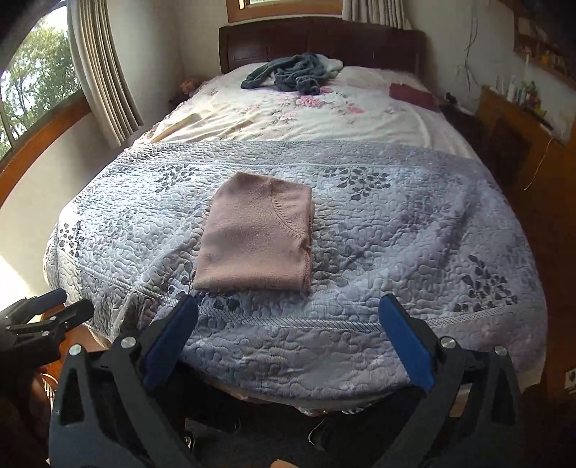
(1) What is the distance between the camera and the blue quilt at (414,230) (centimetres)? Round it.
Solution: about 45cm
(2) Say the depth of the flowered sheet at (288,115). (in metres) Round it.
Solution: about 0.93m
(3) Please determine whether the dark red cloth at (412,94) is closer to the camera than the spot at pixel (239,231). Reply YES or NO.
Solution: NO
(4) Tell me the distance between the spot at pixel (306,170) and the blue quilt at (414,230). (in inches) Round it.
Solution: about 14in
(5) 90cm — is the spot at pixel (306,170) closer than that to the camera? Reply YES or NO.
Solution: YES
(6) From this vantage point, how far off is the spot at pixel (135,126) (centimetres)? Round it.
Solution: about 121cm
